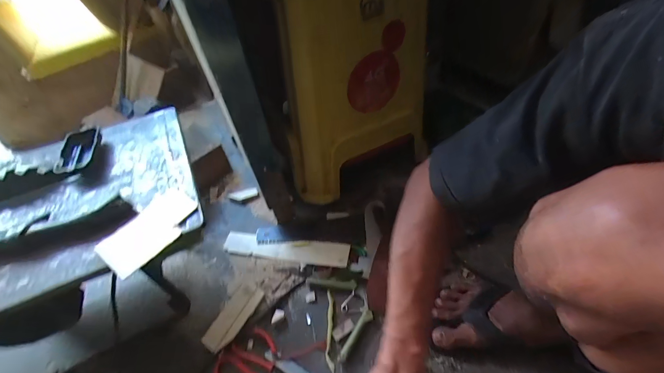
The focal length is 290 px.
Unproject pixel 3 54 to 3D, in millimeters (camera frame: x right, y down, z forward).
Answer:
(-1060, -426, 949)

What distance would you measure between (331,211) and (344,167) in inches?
4.61

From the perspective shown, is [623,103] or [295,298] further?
[295,298]

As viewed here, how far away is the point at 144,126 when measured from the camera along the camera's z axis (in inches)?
21.80

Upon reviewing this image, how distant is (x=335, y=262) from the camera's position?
0.587 m

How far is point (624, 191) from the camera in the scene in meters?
0.168

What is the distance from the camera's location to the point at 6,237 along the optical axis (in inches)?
15.01

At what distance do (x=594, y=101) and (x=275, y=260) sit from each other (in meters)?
0.543

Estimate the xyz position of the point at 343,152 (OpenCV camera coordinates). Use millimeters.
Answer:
(25, -72, 617)

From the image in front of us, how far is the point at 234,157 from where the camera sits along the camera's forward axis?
2.670ft

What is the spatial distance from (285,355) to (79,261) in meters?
0.331

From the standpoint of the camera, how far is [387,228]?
0.718m

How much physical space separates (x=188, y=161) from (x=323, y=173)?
0.925 ft

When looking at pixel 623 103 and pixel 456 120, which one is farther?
pixel 456 120

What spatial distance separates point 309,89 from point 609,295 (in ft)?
2.135

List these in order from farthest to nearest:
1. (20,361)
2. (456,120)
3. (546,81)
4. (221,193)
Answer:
(456,120) > (221,193) > (20,361) > (546,81)

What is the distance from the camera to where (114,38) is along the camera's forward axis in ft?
3.236

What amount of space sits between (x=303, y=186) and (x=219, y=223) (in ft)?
0.706

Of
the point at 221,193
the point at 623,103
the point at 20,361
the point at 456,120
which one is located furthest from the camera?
the point at 456,120

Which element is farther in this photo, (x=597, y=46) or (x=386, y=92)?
(x=386, y=92)

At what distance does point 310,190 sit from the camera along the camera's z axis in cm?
68.1

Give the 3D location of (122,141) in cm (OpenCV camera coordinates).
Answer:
(-37.7, -8.1, 52.9)

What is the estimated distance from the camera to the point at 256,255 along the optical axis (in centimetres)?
62.0
